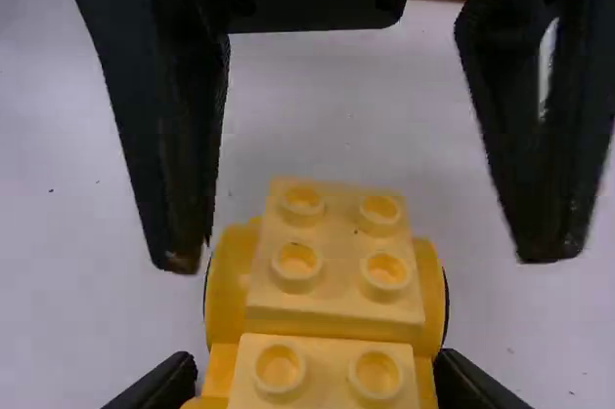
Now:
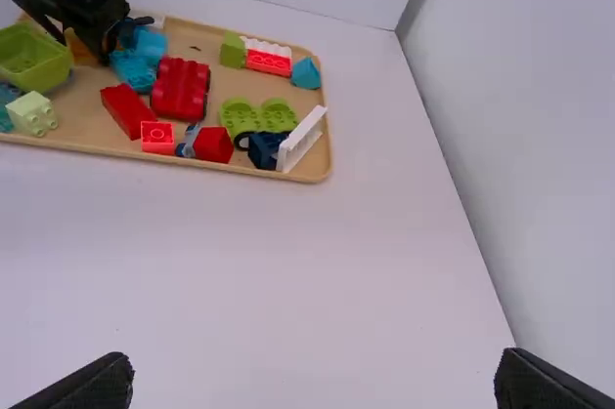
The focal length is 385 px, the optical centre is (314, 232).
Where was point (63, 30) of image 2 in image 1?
out of view
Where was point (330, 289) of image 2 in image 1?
out of view
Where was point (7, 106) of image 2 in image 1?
out of view
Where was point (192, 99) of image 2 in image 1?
out of view
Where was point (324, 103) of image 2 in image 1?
out of view
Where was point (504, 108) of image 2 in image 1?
out of view
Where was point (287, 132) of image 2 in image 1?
out of view
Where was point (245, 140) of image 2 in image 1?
out of view
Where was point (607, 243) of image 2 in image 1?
out of view
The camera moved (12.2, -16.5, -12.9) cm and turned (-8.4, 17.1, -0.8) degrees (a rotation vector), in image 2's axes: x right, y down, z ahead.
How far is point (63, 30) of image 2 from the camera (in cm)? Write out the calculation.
Match in image 1: out of view, so can't triangulate
Depth ~ 41.7 cm
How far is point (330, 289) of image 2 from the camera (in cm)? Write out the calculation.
Match in image 1: out of view, so can't triangulate
Depth ~ 38.3 cm
